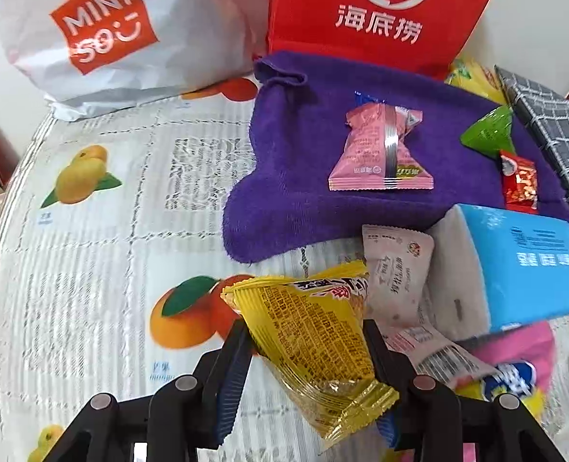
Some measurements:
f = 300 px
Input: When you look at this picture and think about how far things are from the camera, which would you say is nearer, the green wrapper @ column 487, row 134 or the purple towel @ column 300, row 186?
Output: The purple towel, I think.
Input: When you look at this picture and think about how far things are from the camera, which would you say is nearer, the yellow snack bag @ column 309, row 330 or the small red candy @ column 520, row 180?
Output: The yellow snack bag, I think.
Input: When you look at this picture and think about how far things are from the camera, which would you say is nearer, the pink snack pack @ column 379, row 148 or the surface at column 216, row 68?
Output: The pink snack pack @ column 379, row 148, I think.
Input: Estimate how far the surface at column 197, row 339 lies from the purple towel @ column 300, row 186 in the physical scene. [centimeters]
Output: The distance is about 11.5 cm.
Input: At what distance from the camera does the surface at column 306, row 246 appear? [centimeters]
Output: The depth is 20.5 cm.
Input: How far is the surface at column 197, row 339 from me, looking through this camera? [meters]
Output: It's 0.166 m away.
